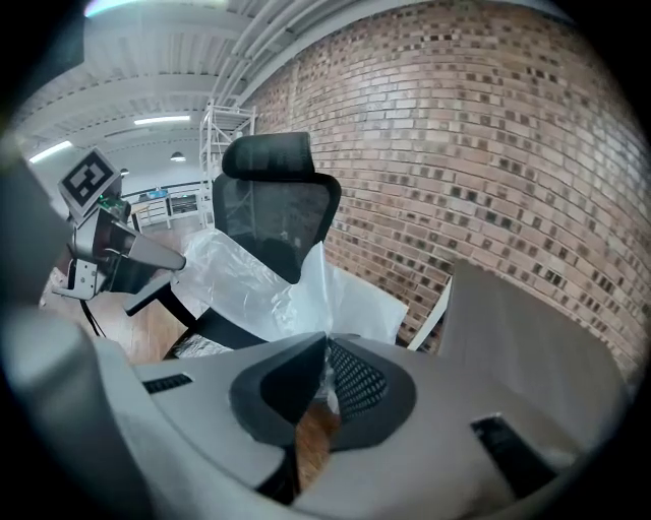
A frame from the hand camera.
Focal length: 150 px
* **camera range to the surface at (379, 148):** 0.71 metres
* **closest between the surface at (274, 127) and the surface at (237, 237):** the surface at (237, 237)
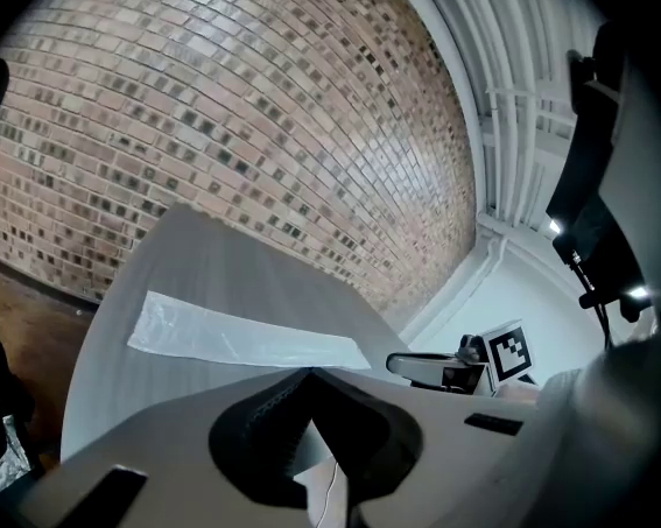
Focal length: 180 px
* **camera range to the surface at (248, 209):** 0.67 metres
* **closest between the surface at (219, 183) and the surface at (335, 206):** the surface at (219, 183)
